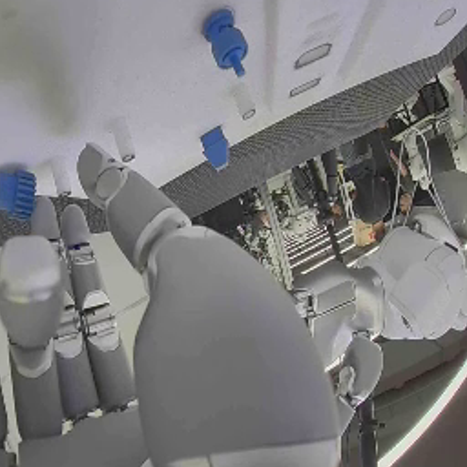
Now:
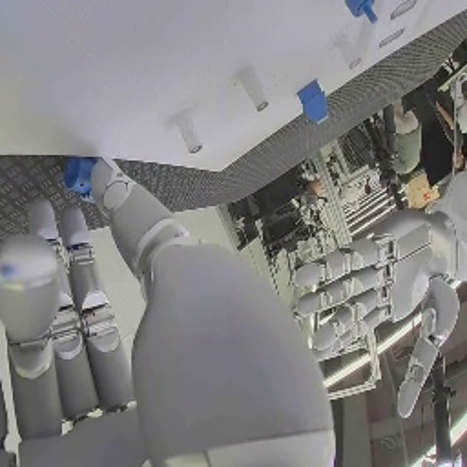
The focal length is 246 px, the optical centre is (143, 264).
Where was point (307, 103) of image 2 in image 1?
[208, 148]
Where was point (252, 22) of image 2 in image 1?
[102, 80]
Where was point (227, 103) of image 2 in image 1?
[107, 148]
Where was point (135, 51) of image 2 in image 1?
out of view
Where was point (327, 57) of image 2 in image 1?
[227, 104]
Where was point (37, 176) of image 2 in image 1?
out of view
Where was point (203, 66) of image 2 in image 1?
[59, 122]
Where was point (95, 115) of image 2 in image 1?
out of view
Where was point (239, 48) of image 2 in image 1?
[97, 103]
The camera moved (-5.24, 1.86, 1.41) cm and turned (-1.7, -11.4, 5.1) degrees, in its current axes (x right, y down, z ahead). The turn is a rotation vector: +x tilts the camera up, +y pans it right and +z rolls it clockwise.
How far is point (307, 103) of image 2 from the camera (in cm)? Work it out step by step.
Match in image 1: (208, 148)
Lens distortion: too large to triangulate
Depth by eye ≈ 15.7 cm
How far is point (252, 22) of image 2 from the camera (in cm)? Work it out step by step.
Match in image 1: (102, 80)
Lens distortion: too large to triangulate
Depth by eye ≈ 8.1 cm
